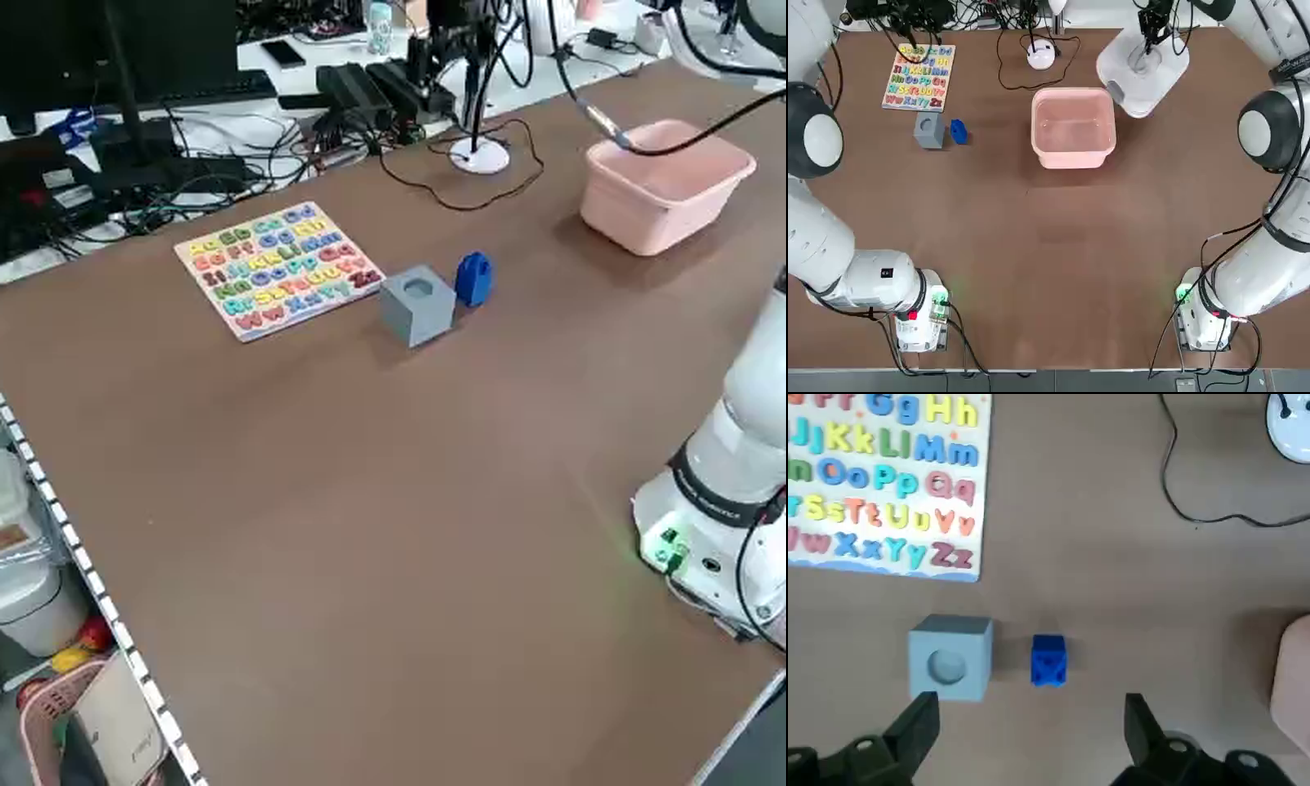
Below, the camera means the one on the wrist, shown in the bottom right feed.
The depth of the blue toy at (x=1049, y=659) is 0.403 m.
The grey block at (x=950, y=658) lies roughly 0.273 m from the fingertips.
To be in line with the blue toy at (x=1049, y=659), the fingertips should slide 0.003 m to the right.
